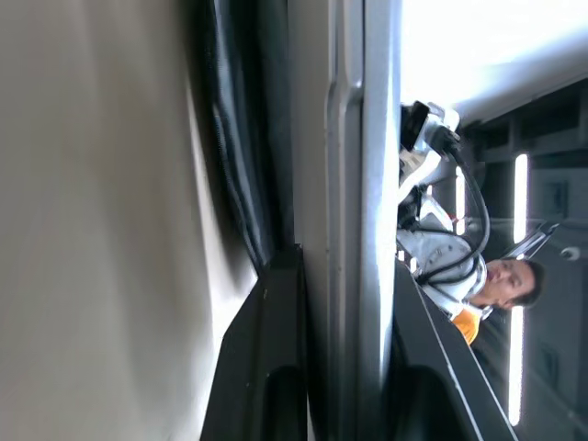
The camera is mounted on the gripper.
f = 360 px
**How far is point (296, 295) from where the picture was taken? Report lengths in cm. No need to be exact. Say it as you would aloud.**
seven centimetres

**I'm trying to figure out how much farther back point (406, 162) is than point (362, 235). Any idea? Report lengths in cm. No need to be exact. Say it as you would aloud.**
twenty-five centimetres

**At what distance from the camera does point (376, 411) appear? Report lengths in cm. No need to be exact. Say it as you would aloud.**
six centimetres

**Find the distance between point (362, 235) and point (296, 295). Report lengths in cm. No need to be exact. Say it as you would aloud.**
two centimetres

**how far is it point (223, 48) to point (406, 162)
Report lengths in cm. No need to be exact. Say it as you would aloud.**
twenty-three centimetres

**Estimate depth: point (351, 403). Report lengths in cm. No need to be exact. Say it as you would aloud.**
six centimetres

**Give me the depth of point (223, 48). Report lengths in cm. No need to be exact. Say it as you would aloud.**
eleven centimetres

